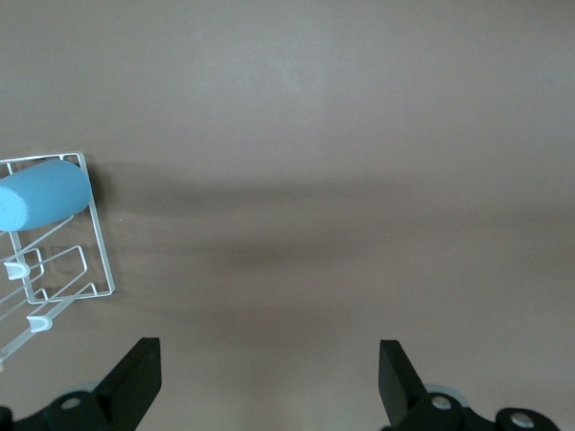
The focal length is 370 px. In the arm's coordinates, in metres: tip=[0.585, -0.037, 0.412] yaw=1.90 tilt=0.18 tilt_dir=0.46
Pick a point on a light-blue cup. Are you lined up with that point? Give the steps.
Light-blue cup: at (48, 192)
Where the gripper would land: (281, 175)
Error right in the picture ≈ -0.286 m
Error up in the picture ≈ 0.006 m (as if seen from straight overhead; perspective puts the point's pixel below the landing spot)
Picture right, in the arm's axes = (cos(yaw), sin(yaw)) = (cos(1.90), sin(1.90)) = (-0.323, 0.946)
Picture up, in the arm's axes = (-sin(yaw), cos(yaw)) = (-0.946, -0.323)
Move = error right * picture right + error up * picture up = -0.286 * (-0.323, 0.946) + 0.006 * (-0.946, -0.323) = (0.087, -0.272) m
Goal = tip + move = (0.585, -0.037) + (0.087, -0.272) = (0.672, -0.309) m
Distance to move = sqrt(0.087^2 + (-0.272)^2) = 0.286 m
Lined up (within 0.02 m)? 0.286 >= 0.02, so no
